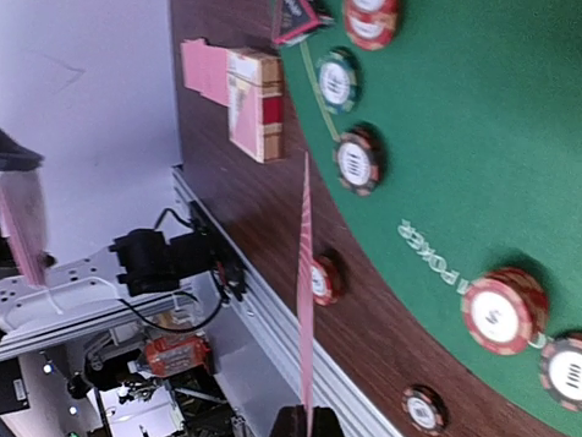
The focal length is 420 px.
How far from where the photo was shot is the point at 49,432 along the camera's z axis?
400.1 centimetres

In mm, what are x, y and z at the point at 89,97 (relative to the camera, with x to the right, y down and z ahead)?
(-334, -198, 613)

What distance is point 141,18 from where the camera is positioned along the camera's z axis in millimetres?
587

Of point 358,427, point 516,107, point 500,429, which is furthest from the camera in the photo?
point 358,427

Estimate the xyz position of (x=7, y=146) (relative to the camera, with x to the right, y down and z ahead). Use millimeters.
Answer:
(-191, -47, 231)

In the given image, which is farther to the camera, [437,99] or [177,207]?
[177,207]

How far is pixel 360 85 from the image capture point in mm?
239

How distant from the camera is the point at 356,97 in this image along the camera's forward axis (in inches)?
9.63

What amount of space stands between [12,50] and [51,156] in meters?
0.193

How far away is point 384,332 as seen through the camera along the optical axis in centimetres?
29.3

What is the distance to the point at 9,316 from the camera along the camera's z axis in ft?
1.448

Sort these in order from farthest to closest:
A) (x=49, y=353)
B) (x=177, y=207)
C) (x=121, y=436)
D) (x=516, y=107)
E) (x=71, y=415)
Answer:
(x=71, y=415)
(x=121, y=436)
(x=49, y=353)
(x=177, y=207)
(x=516, y=107)

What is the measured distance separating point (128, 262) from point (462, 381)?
0.439 m

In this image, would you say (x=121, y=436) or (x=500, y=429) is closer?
(x=500, y=429)

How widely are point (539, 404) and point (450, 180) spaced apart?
0.423ft

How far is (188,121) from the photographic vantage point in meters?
0.588

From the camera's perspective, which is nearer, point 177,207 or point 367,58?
point 367,58

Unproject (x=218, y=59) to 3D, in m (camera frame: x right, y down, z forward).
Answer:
(-0.080, -0.174, 0.428)

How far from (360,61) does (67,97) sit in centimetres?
55.3

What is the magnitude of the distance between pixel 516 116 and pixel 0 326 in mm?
587

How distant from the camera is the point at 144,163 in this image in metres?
0.724

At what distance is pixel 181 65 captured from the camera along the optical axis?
563 millimetres

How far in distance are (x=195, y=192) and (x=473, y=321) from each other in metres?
0.542
